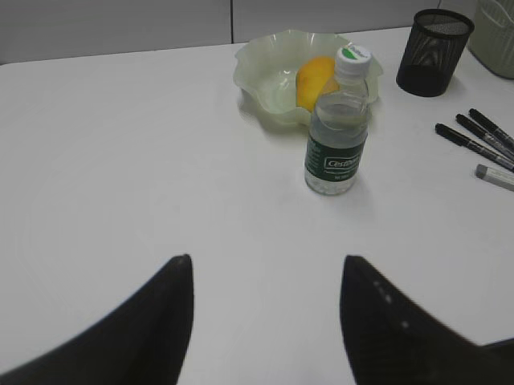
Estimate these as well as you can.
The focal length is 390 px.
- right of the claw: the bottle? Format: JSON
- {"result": true}
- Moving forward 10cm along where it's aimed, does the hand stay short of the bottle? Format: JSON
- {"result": true}
